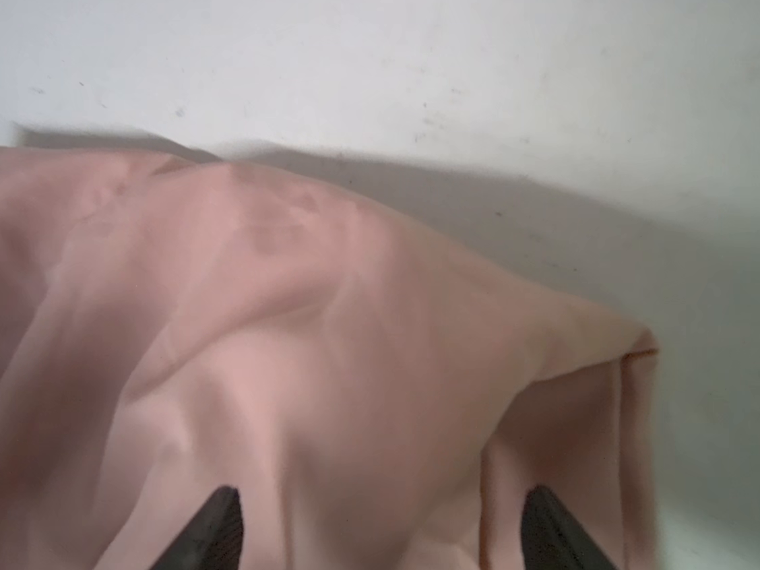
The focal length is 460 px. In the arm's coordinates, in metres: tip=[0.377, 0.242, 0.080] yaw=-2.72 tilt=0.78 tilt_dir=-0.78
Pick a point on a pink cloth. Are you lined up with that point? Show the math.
Pink cloth: at (112, 333)
Where the gripper would land, going straight down: (442, 454)
Gap right in the picture ≈ -0.113 m
Gap up in the picture ≈ 0.039 m
Picture right, in the arm's axes = (cos(yaw), sin(yaw)) = (cos(-2.72), sin(-2.72)) = (-0.912, -0.409)
Picture up, in the arm's axes = (-sin(yaw), cos(yaw)) = (0.409, -0.912)
Move = gap right * picture right + gap up * picture up = -0.113 * (-0.912, -0.409) + 0.039 * (0.409, -0.912) = (0.119, 0.011) m
New position = tip + move = (0.377, 0.242) + (0.119, 0.011) = (0.496, 0.253) m
Length of the move = sqrt(0.119^2 + 0.011^2) = 0.120 m
Lined up (within 0.02 m)? 0.120 >= 0.02, so no
